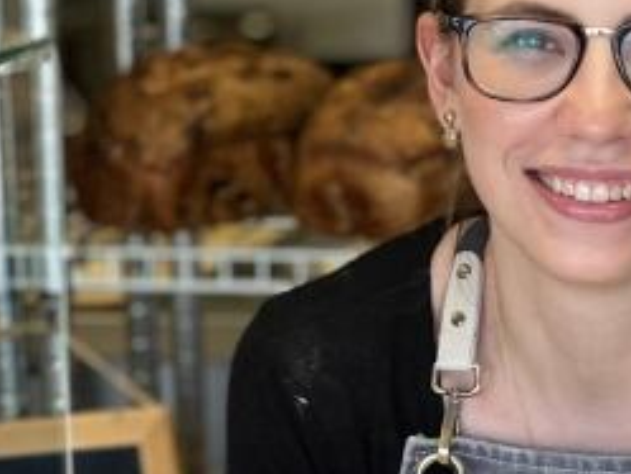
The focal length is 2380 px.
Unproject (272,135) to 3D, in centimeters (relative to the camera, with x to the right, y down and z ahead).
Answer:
(-4, -10, 245)

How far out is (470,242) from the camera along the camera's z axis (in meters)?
1.85

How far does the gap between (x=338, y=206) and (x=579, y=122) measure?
31.9 inches

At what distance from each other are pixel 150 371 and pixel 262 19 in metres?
2.88

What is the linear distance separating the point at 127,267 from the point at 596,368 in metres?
0.82

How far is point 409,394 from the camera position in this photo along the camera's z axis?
180 cm

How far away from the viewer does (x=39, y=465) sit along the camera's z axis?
2.14 m

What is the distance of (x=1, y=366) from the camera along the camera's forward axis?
2.21 metres

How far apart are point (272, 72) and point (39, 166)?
0.34 metres

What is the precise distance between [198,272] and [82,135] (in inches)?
8.5

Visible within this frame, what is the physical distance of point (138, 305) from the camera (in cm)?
266

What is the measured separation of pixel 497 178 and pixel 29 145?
2.27 feet

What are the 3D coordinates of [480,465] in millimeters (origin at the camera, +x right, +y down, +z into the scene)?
(121, 168, 1752)

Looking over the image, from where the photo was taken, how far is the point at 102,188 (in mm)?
2417

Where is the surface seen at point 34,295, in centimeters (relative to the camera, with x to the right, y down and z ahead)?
(-26, 5, 224)

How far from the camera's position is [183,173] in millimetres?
2376

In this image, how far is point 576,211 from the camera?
1609mm

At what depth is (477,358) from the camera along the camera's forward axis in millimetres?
1801
